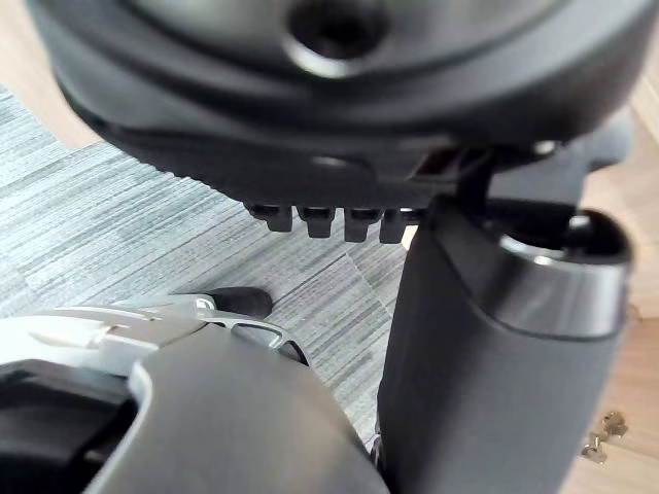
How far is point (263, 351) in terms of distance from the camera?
111mm

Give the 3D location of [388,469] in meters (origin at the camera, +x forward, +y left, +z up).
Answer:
(0.068, -0.011, -0.046)

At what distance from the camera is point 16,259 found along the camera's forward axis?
49.2cm

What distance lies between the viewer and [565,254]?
4.2 cm

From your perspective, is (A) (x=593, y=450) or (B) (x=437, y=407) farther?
(A) (x=593, y=450)

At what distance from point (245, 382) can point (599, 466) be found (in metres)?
0.679

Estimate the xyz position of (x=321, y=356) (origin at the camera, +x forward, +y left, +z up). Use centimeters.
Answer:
(59.7, 3.8, -18.2)

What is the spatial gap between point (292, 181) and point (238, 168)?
12 millimetres

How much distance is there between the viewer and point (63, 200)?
52.0 cm

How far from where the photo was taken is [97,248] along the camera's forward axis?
526mm

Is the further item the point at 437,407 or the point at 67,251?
the point at 67,251

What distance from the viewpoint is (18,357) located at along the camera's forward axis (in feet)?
0.258

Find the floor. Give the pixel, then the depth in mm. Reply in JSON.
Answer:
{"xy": [124, 236], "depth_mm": 539}

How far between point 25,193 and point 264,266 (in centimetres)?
40.9

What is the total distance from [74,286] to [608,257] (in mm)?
675

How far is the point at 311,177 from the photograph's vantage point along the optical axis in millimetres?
65

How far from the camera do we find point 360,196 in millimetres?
72

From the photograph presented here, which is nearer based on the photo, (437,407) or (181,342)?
(437,407)
